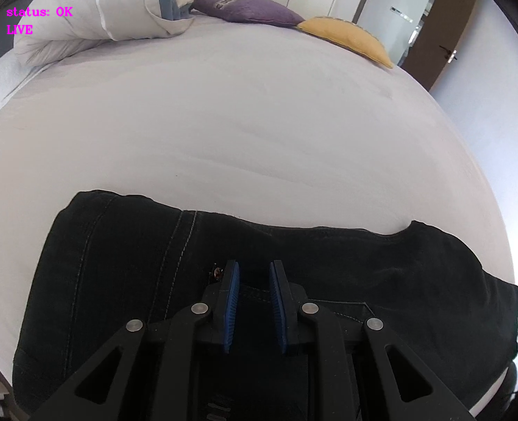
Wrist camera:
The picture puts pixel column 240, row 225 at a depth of 132 mm.
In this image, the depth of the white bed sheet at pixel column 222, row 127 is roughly 194 mm.
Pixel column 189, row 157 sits 166 mm from the camera.
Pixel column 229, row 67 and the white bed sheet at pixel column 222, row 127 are 160 mm apart.
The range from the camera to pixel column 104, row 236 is 109 mm.
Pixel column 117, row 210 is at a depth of 119 mm.
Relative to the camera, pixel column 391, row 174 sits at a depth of 219 mm.
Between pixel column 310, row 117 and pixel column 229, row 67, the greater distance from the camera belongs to pixel column 229, row 67.
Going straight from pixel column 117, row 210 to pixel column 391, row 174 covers 269 mm.
